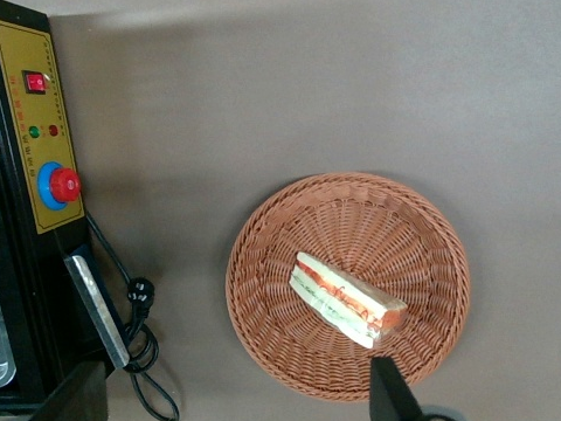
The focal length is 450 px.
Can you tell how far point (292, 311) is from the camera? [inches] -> 23.6 inches.
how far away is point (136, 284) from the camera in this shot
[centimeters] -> 61.7 centimeters.
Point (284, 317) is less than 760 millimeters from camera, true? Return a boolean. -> True
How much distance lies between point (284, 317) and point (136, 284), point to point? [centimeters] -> 20.5 centimeters.
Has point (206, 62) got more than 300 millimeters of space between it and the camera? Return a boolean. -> True
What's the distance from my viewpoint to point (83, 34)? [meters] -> 0.574 meters.
